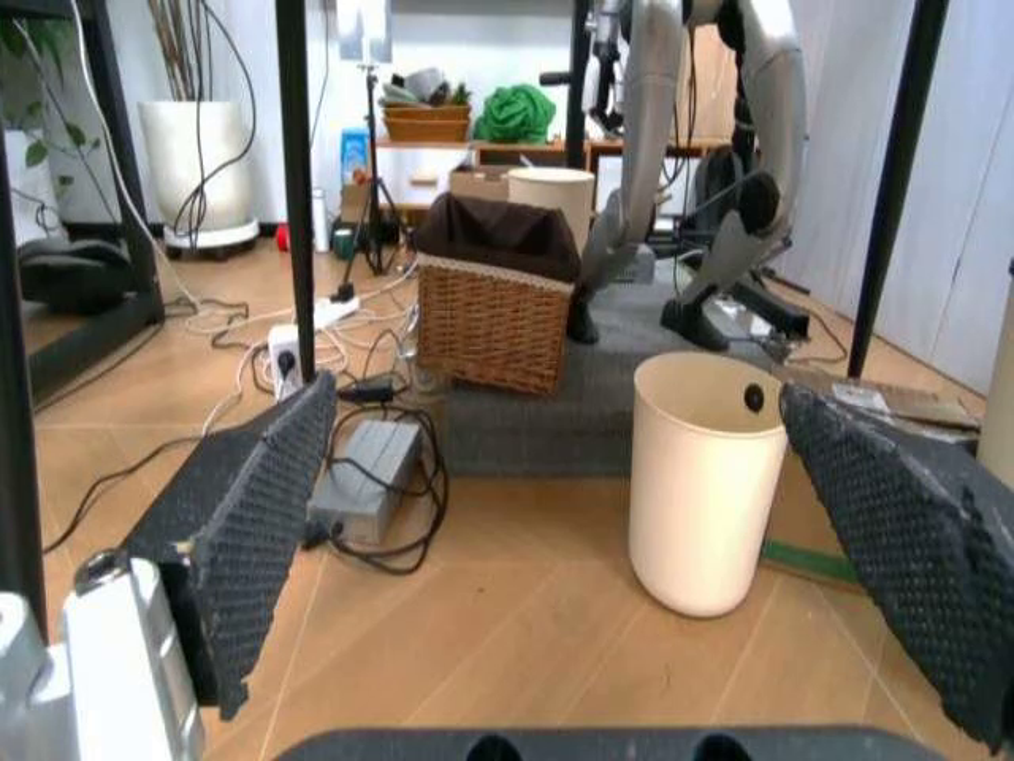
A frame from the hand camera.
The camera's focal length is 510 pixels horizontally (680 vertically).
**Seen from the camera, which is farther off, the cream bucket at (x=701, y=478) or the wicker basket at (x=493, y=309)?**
The wicker basket

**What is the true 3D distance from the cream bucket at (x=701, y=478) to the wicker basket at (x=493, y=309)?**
Approx. 48.1 cm

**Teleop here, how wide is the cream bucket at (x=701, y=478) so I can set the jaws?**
Approx. 19.8 cm

